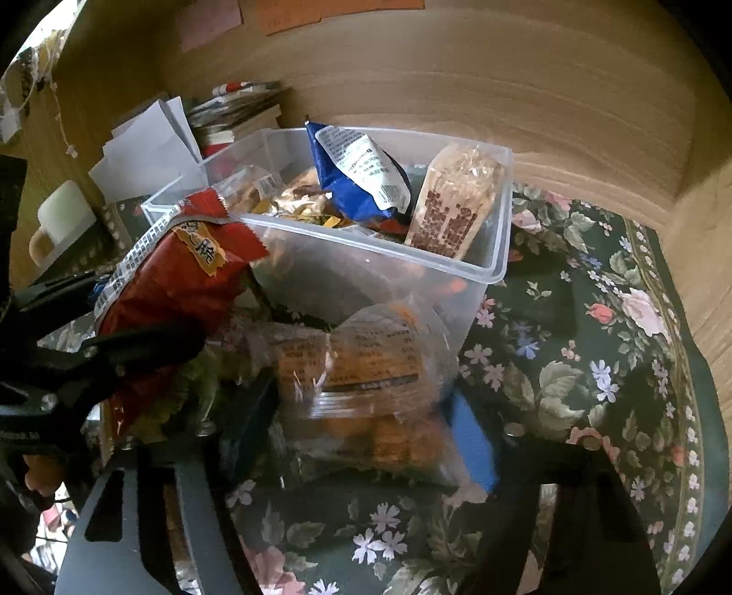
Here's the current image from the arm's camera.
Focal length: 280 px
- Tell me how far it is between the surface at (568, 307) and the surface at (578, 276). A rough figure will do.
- ~4 centimeters
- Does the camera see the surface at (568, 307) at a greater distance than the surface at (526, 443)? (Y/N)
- Y
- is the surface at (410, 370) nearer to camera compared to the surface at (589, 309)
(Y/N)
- Y
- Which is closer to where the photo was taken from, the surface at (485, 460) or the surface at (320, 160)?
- the surface at (485, 460)
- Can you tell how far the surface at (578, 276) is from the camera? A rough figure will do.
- ~17 centimeters
